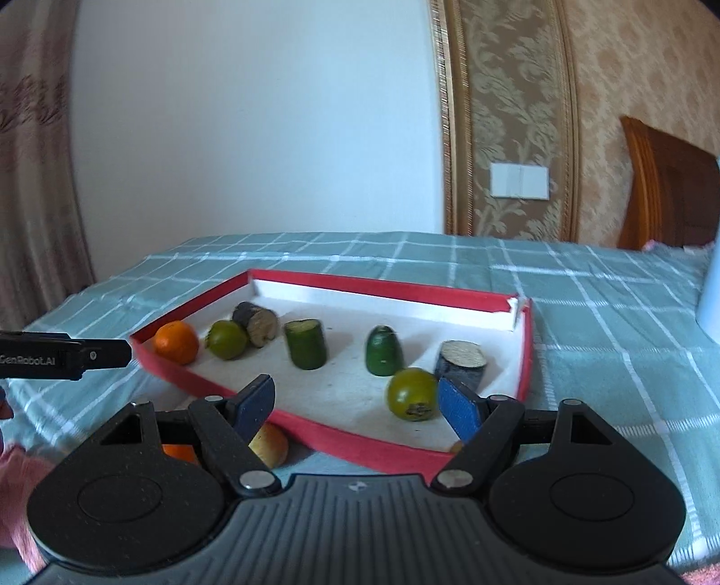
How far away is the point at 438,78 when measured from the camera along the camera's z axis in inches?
26.72

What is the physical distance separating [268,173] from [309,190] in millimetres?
126

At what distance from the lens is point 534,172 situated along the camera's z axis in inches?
30.06

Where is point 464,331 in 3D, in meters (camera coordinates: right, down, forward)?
(0.095, 0.035, 0.295)

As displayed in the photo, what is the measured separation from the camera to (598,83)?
0.688 meters

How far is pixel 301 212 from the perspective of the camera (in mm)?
906

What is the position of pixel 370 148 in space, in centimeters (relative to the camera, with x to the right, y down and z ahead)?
(2.8, -38.2, 83.6)

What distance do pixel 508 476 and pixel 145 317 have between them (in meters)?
0.439

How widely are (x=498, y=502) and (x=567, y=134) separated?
98.6cm

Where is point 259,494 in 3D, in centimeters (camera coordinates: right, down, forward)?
(-1.8, 3.7, 5.2)

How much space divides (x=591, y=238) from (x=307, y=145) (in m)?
0.898

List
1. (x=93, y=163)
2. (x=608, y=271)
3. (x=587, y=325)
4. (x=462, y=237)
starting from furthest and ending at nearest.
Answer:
(x=93, y=163)
(x=462, y=237)
(x=608, y=271)
(x=587, y=325)

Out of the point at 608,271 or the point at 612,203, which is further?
the point at 612,203

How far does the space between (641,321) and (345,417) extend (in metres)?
0.340

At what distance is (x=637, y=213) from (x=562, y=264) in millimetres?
630

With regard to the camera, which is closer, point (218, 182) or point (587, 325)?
point (587, 325)

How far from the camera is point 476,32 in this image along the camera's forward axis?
0.629m

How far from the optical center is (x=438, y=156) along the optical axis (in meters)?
0.817

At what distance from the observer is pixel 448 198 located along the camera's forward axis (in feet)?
2.591

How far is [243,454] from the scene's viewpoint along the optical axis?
0.063 m

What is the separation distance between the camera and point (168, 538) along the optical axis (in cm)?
3.5

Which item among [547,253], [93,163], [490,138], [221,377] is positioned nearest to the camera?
[221,377]

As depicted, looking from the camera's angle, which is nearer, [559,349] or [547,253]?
[559,349]
